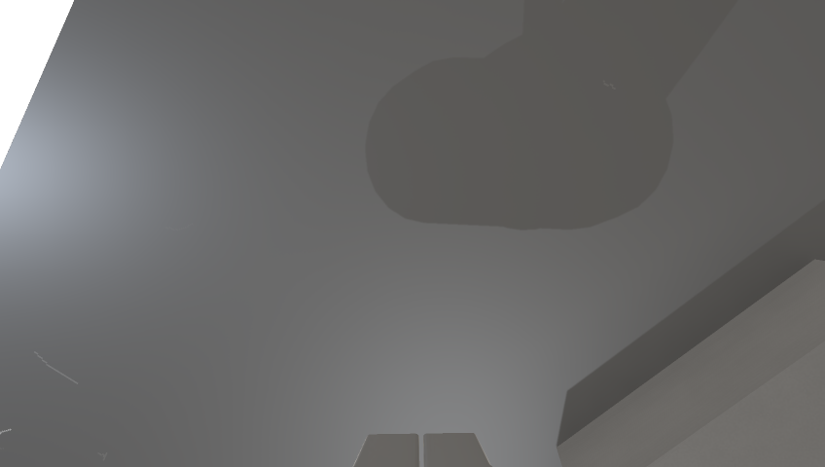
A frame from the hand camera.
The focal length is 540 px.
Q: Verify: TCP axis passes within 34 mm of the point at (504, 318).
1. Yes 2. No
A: 2
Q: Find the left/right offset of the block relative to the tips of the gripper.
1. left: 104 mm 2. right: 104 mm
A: 2
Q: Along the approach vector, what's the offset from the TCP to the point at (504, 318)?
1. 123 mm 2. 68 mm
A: 1
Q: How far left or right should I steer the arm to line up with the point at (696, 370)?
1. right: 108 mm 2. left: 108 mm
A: 1
